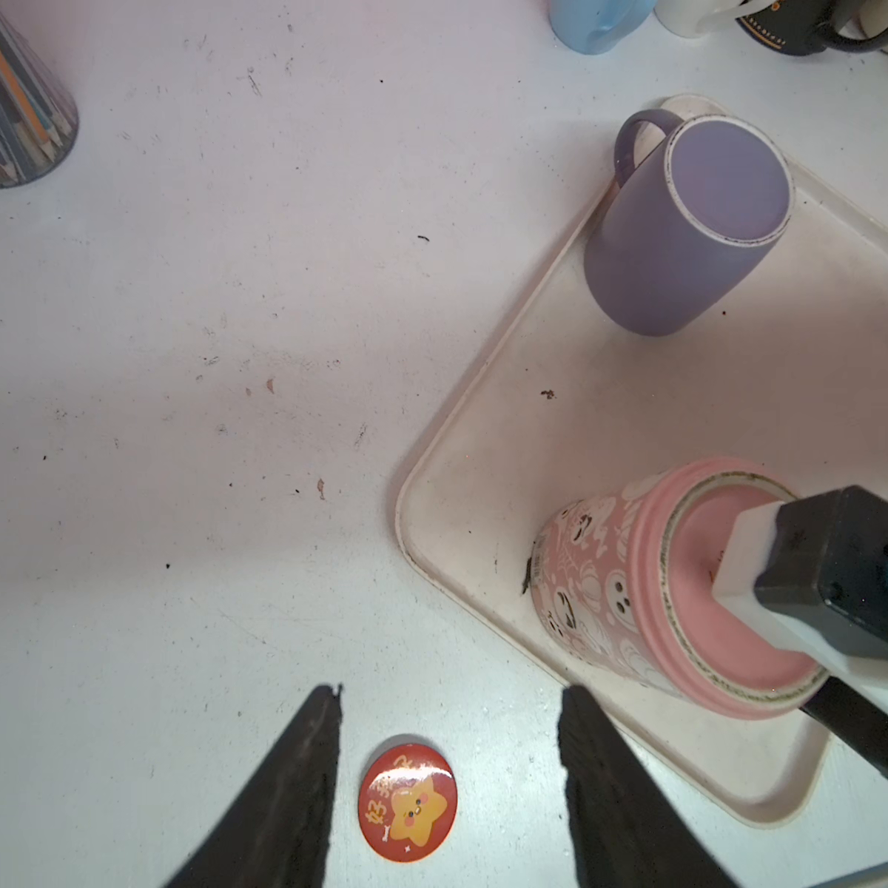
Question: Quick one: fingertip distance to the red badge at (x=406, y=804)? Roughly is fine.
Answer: Close to 19 centimeters.

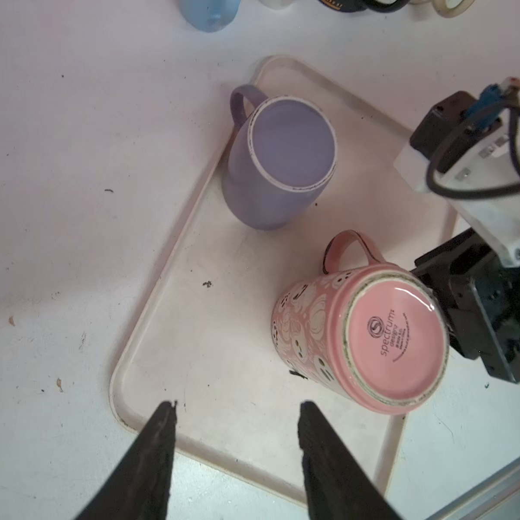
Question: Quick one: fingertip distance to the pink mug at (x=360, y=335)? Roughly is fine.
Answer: Close to 10 centimeters.

